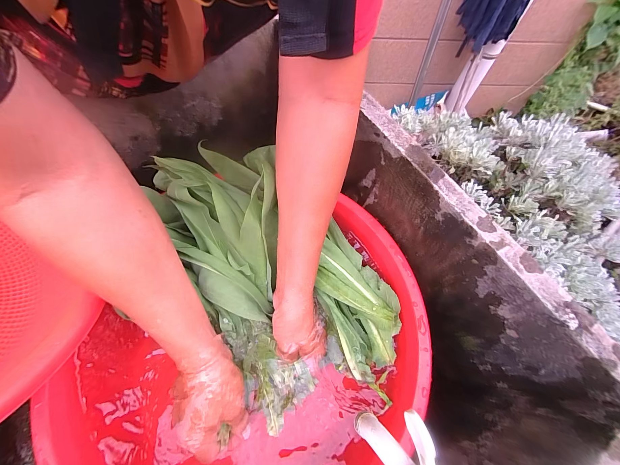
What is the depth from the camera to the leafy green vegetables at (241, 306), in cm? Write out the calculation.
Opposite edges: (264, 146), (388, 402)
Real size across the line of sight ≈ 34.0 cm
Apparent size = sqrt((388 - 264)^2 + (402 - 146)^2) = 284 px
Focal length ≈ 270 px
Distance = focal length * real size / apparent size = 270 * 34.0 / 284 = 32.3 cm
